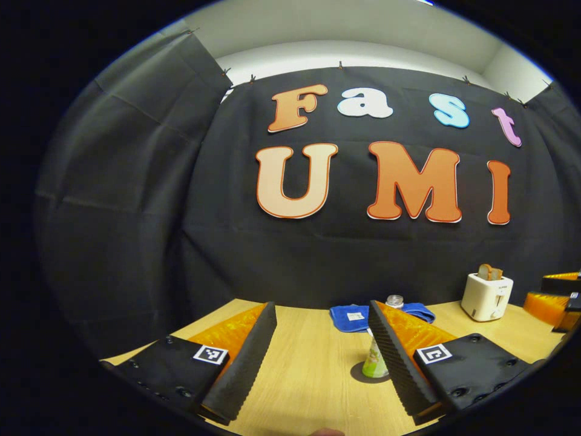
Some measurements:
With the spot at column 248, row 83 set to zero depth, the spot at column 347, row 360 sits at -19.3 inches.
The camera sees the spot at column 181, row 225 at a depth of 29.5 inches.
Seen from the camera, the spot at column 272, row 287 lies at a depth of 25.5 inches.
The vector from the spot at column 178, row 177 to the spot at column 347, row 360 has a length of 35.3 inches.
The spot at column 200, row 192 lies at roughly 29.2 inches from the camera.
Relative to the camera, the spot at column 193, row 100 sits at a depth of 28.0 inches.
